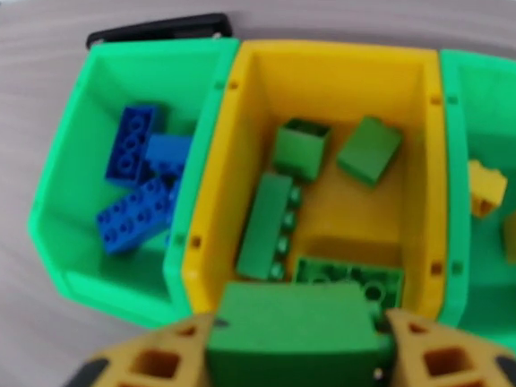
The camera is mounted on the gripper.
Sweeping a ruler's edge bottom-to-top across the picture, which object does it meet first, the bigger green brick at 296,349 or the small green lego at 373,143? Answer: The bigger green brick
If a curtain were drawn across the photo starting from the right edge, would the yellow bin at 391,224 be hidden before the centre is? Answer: Yes
